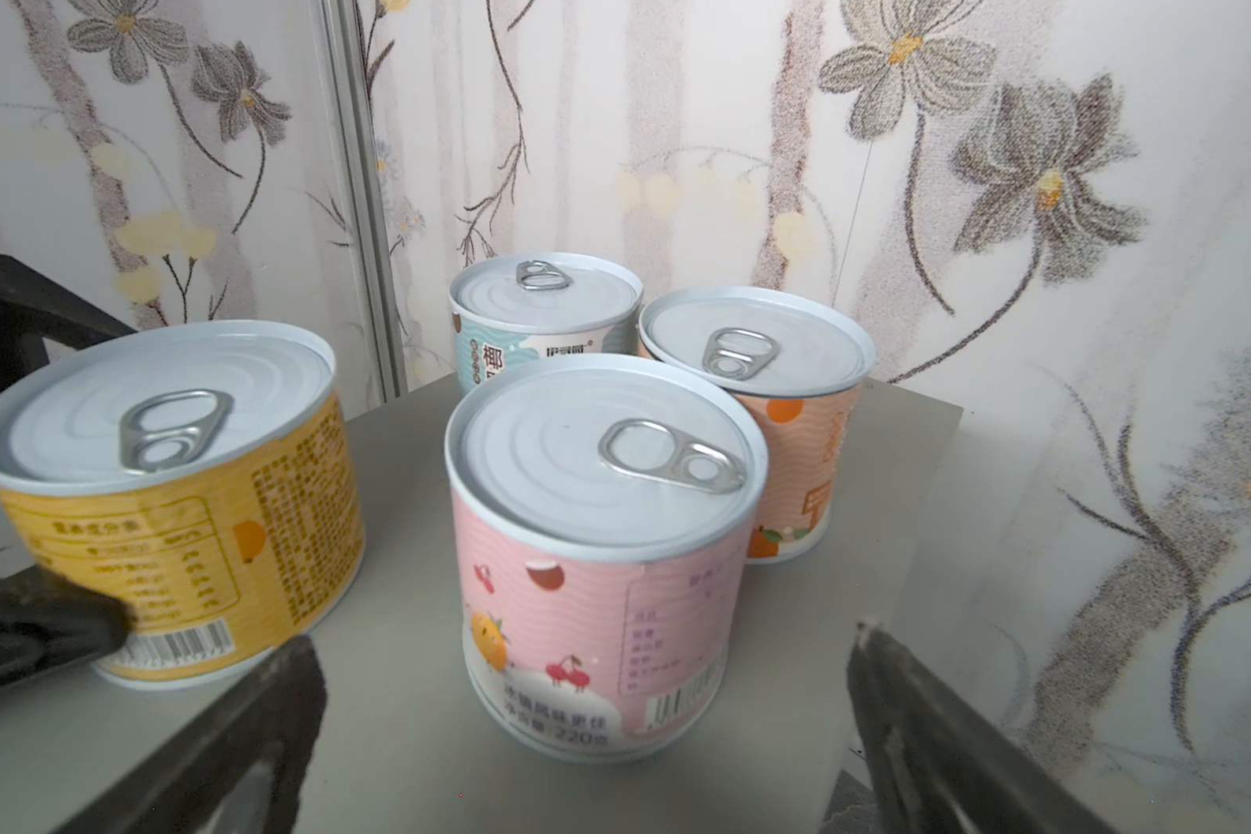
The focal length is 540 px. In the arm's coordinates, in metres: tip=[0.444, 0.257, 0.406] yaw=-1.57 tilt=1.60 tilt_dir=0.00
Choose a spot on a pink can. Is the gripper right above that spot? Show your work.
Pink can: pixel (603, 555)
Where the gripper would land: (573, 826)
Offset right in the image ≈ 0.004 m
Offset up in the image ≈ 0.009 m
Image right, in the arm's axes = (cos(yaw), sin(yaw)) = (cos(-1.57), sin(-1.57)) = (0.001, -1.000)
Image up, in the arm's axes = (-sin(yaw), cos(yaw)) = (1.000, 0.001)
Move = offset right * image right + offset up * image up = 0.004 * (0.001, -1.000) + 0.009 * (1.000, 0.001) = (0.009, -0.004) m
Goal = tip + move = (0.444, 0.257) + (0.009, -0.004) = (0.453, 0.253) m
Distance to move = sqrt(0.009^2 + (-0.004)^2) = 0.010 m
Lined up (within 0.02 m)? 0.010 < 0.02, so yes
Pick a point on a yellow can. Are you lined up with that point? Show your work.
Yellow can: pixel (177, 497)
Where the gripper would land: (573, 826)
Offset right in the image ≈ -0.087 m
Offset up in the image ≈ 0.029 m
Image right, in the arm's axes = (cos(yaw), sin(yaw)) = (cos(-1.57), sin(-1.57)) = (0.001, -1.000)
Image up, in the arm's axes = (-sin(yaw), cos(yaw)) = (1.000, 0.001)
Move = offset right * image right + offset up * image up = -0.087 * (0.001, -1.000) + 0.029 * (1.000, 0.001) = (0.029, 0.087) m
Goal = tip + move = (0.444, 0.257) + (0.029, 0.087) = (0.473, 0.344) m
Distance to move = sqrt(0.029^2 + 0.087^2) = 0.092 m
Lined up (within 0.02 m)? 0.092 >= 0.02, so no
